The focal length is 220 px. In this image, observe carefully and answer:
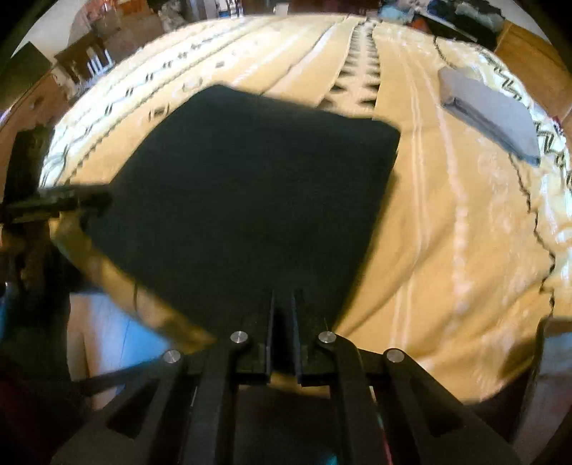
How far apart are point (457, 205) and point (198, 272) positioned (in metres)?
0.26

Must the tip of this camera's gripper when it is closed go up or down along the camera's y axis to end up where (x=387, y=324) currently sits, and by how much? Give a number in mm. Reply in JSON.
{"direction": "down", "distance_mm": 26}

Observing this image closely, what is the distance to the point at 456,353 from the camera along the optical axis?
12.0cm

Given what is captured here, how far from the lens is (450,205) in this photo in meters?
0.18

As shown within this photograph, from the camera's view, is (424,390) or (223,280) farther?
(223,280)

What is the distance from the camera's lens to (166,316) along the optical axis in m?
0.16

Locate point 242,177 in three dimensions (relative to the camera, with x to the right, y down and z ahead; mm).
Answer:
(-37, -56, 188)

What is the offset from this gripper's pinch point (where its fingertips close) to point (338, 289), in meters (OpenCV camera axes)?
(0.036, -0.003, 0.016)

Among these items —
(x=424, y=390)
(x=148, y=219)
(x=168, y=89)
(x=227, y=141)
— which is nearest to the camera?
(x=424, y=390)

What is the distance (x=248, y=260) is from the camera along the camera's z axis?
0.513ft

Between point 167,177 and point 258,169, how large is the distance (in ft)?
0.31

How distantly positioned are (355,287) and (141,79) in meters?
0.73

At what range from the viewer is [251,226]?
0.17 m

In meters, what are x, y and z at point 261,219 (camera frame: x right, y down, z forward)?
(-0.017, -0.016, 0.166)

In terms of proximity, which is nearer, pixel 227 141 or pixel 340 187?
pixel 340 187

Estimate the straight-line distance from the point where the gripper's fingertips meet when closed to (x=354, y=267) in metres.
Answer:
0.06

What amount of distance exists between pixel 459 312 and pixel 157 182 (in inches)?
11.92

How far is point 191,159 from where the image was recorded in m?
0.20

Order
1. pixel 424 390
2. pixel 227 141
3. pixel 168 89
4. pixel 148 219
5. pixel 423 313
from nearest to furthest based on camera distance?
pixel 424 390 → pixel 423 313 → pixel 148 219 → pixel 227 141 → pixel 168 89

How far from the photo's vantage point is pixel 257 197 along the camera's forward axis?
17.6cm

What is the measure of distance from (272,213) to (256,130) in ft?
0.36

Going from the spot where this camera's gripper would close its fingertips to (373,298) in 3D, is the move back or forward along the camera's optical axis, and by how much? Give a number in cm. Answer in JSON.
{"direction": "forward", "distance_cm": 2.5}

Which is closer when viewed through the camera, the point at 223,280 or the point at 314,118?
the point at 223,280

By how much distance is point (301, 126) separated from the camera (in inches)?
8.19

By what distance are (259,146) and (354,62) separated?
15.40 inches

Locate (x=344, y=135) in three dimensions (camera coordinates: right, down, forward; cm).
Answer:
(6.1, -10.6, 20.0)

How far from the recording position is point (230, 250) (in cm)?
16.2
